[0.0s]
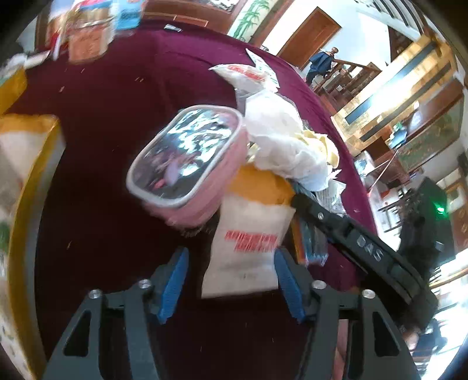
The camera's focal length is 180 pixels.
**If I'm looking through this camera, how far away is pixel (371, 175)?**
211.5 centimetres.

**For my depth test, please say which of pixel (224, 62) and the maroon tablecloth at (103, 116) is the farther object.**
Pixel (224, 62).

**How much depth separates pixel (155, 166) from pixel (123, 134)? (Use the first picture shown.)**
2.5 centimetres.

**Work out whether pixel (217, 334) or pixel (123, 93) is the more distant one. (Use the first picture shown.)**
Pixel (123, 93).

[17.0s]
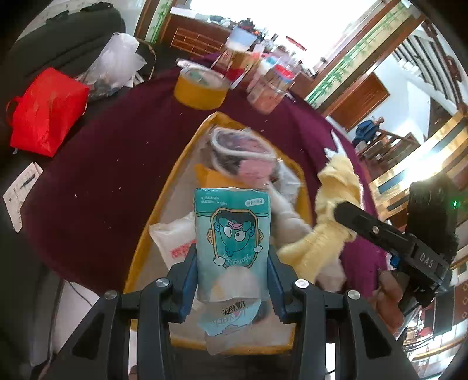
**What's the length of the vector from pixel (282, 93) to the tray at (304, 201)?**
29.7 centimetres.

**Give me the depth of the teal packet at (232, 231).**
10.1 centimetres.

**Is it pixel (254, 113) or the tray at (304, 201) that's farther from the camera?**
Pixel (254, 113).

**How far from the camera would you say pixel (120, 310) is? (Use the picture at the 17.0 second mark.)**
5.9 centimetres.

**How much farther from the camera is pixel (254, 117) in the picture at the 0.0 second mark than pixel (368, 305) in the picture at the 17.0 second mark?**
16.1 centimetres.

